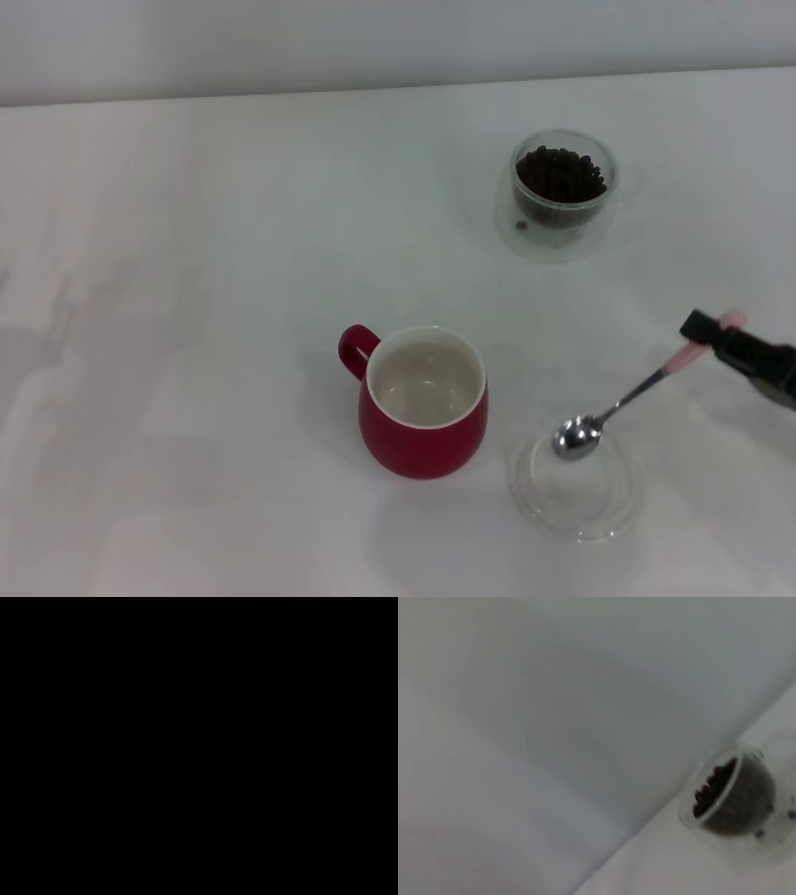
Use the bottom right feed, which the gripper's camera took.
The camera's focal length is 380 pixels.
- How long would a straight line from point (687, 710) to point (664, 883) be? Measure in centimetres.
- 23.5 cm
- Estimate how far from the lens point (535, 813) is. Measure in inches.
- 28.7 in
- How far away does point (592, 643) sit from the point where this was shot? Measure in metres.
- 0.497 m
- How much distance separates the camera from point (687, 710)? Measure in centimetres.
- 53.2 cm
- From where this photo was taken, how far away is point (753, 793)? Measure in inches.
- 11.9 in
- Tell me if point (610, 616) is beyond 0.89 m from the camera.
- Nope
